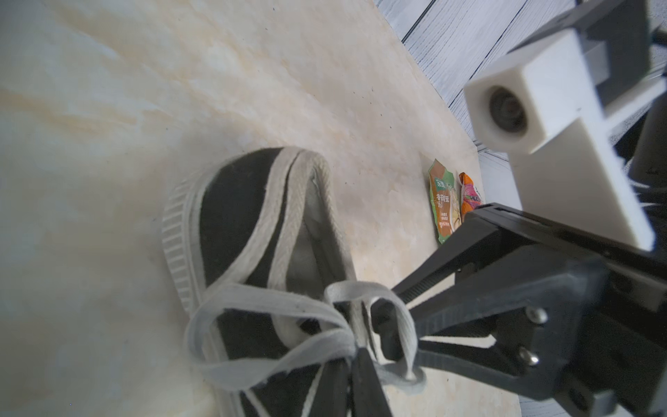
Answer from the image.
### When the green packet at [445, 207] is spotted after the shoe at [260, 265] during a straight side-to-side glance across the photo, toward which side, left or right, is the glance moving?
Right

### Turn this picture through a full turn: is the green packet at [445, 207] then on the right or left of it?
Right

